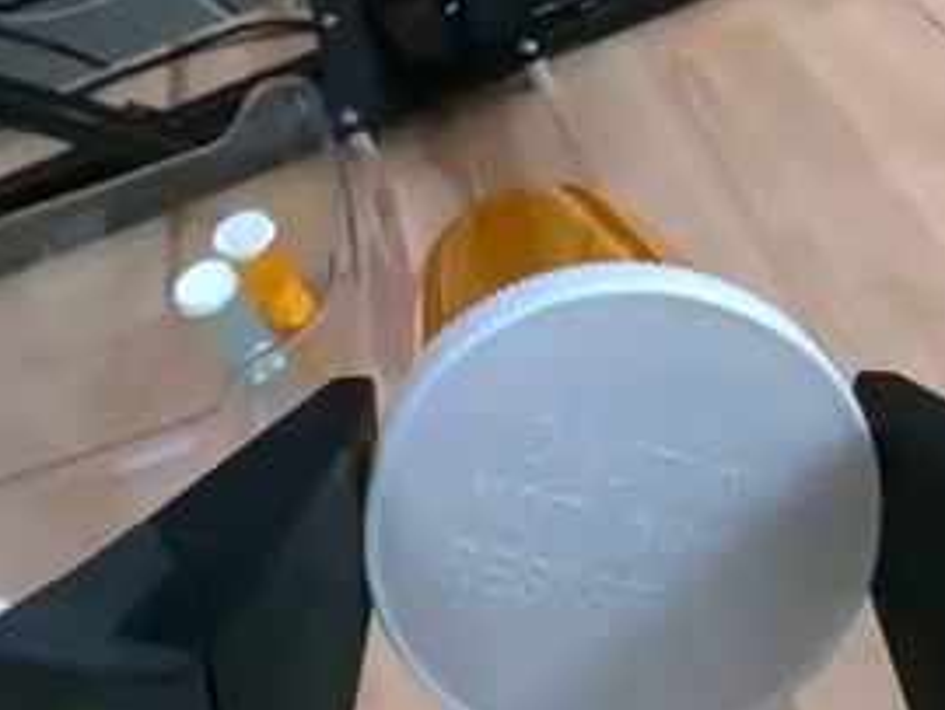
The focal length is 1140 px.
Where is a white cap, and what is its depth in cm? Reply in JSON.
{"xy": [624, 480], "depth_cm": 9.1}
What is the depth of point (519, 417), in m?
0.090
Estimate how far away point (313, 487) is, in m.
0.081
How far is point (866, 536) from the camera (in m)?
0.093
